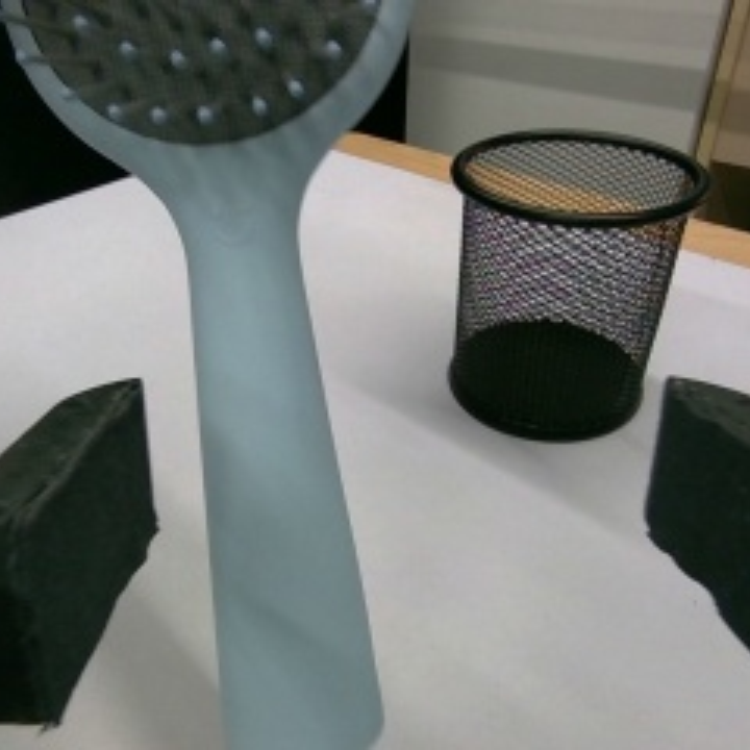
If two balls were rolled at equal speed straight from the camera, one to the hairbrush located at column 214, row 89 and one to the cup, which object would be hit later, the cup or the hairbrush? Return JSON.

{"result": "the cup"}

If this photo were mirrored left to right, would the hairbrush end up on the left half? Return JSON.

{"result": "no"}

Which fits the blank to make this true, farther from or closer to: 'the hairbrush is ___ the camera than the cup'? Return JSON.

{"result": "closer to"}

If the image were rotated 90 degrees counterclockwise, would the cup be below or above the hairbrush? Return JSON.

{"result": "above"}

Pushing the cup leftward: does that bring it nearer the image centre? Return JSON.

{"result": "yes"}

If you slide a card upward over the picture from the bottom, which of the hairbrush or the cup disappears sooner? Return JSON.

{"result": "the cup"}

